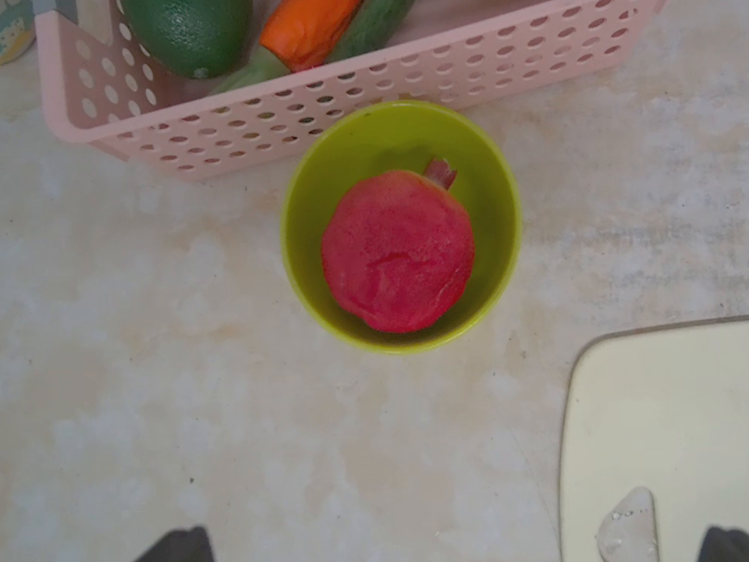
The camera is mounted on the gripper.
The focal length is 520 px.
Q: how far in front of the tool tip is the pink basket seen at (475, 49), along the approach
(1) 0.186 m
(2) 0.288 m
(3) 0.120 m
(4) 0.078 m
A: 1
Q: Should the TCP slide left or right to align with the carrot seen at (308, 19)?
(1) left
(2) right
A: 1
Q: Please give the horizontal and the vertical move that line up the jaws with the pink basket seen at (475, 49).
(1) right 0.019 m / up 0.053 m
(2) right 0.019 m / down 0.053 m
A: 1
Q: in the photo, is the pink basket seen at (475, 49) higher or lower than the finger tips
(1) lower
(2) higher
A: 2
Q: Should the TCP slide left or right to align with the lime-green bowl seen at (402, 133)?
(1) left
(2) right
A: 1
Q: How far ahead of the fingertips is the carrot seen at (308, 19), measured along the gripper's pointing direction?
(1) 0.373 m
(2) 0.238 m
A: 2
